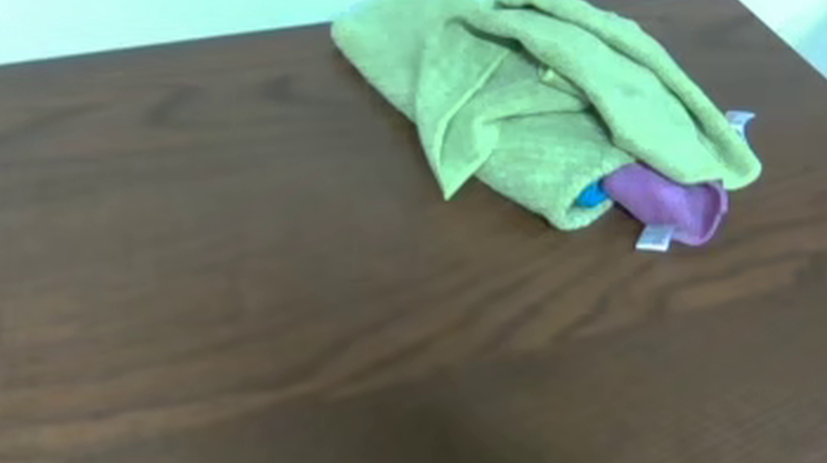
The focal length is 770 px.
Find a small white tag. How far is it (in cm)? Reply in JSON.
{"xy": [658, 235], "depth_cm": 49.2}
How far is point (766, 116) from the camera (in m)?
0.602
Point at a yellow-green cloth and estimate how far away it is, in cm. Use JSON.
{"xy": [542, 93], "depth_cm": 49.8}
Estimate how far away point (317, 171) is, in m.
0.535
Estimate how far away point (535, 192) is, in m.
0.493
